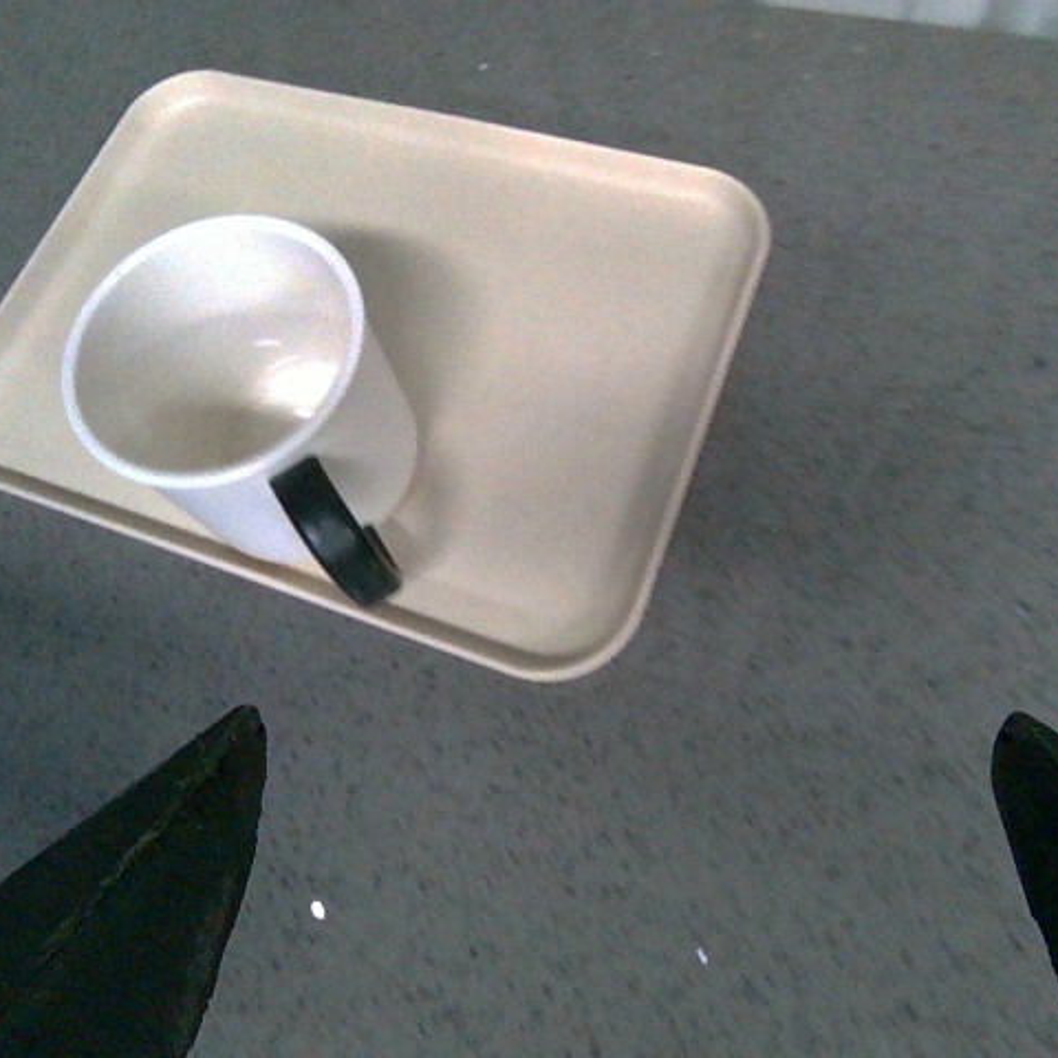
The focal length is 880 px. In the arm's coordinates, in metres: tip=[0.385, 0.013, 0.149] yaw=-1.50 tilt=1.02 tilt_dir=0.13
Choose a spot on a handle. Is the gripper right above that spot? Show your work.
Handle: pixel (349, 549)
Where the gripper would land: (633, 909)
Offset right in the image ≈ -0.081 m
Offset up in the image ≈ 0.091 m
Image right, in the arm's axes = (cos(yaw), sin(yaw)) = (cos(-1.50), sin(-1.50)) = (0.071, -0.997)
Image up, in the arm's axes = (-sin(yaw), cos(yaw)) = (0.997, 0.071)
Move = offset right × image right + offset up × image up = -0.081 × (0.071, -0.997) + 0.091 × (0.997, 0.071) = (0.085, 0.087) m
Goal = tip + move = (0.385, 0.013) + (0.085, 0.087) = (0.470, 0.100) m
Distance to move = √(0.085² + 0.087²) = 0.122 m
Lined up (within 0.02 m)? 0.122 ≥ 0.02, so no
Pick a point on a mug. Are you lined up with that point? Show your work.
Mug: pixel (232, 384)
Where the gripper would land: (633, 909)
Offset right in the image ≈ -0.151 m
Offset up in the image ≈ 0.186 m
Image right, in the arm's axes = (cos(yaw), sin(yaw)) = (cos(-1.50), sin(-1.50)) = (0.071, -0.997)
Image up, in the arm's axes = (-sin(yaw), cos(yaw)) = (0.997, 0.071)
Move = offset right × image right + offset up × image up = -0.151 × (0.071, -0.997) + 0.186 × (0.997, 0.071) = (0.175, 0.164) m
Goal = tip + move = (0.385, 0.013) + (0.175, 0.164) = (0.560, 0.177) m
Distance to move = √(0.175² + 0.164²) = 0.240 m
Lined up (within 0.02 m)? 0.240 ≥ 0.02, so no
